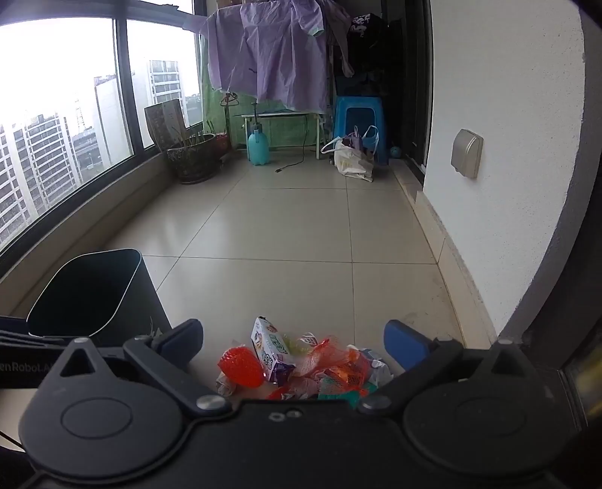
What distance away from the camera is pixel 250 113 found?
1753 mm

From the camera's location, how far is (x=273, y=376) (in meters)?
0.519

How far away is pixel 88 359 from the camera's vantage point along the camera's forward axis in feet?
0.210

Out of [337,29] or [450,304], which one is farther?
[337,29]

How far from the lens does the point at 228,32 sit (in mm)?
1420

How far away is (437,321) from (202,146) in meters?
1.550

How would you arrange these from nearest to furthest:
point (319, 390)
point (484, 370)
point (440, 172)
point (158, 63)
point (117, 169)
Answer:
point (484, 370) < point (319, 390) < point (440, 172) < point (117, 169) < point (158, 63)

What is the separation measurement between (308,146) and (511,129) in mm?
1715

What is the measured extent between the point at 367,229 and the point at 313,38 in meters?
1.262

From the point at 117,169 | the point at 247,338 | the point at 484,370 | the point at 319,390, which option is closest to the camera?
the point at 484,370

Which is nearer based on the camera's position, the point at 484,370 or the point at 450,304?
the point at 484,370

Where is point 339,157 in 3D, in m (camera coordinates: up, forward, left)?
(0.561, 1.540, -0.241)

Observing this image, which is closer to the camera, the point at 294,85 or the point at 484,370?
the point at 484,370

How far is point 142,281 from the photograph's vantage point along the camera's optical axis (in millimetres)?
405

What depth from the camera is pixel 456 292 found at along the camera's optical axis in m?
0.717

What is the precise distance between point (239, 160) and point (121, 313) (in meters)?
1.734

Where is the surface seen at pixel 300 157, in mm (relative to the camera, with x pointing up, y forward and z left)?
(669, 1867, -11)

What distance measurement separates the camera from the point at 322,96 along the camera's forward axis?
152.9 cm

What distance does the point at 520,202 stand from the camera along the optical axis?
1.329 ft

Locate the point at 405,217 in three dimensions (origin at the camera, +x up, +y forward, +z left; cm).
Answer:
(15.7, 115.5, -47.0)

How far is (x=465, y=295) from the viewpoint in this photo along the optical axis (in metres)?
0.656

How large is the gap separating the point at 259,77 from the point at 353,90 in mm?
663

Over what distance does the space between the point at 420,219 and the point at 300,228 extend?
519mm
